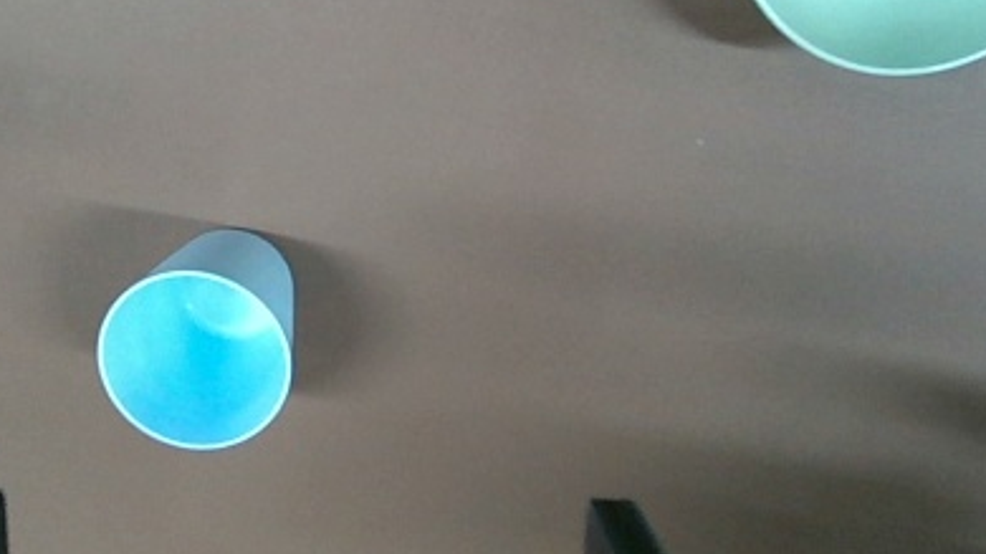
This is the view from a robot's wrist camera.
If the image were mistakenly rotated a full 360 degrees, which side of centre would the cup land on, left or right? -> Left
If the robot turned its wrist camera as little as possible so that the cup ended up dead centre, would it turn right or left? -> Left
